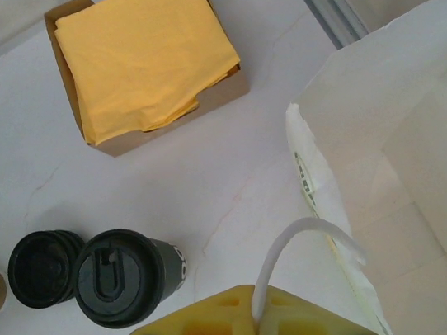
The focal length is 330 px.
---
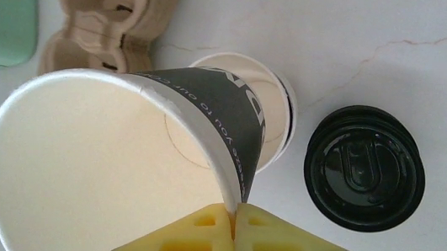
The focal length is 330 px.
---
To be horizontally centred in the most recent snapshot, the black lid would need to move left.
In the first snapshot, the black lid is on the left.
